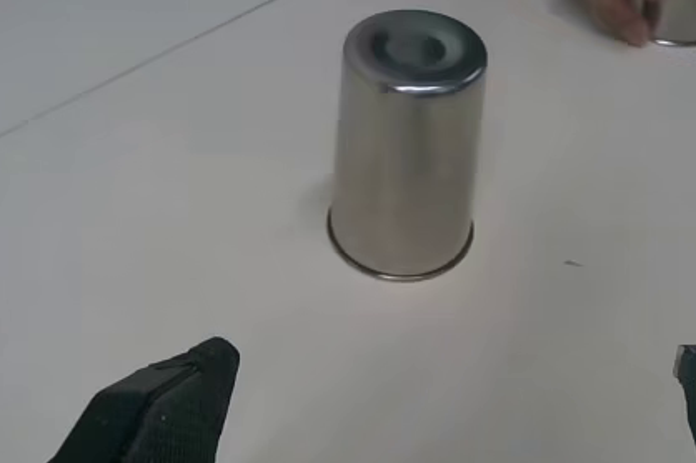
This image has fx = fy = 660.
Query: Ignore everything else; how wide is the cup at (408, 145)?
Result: It's about 0.051 metres across.
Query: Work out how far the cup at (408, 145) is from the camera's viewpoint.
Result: 0.219 metres, roughly.
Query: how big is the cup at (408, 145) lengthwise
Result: My estimate is 0.097 metres.
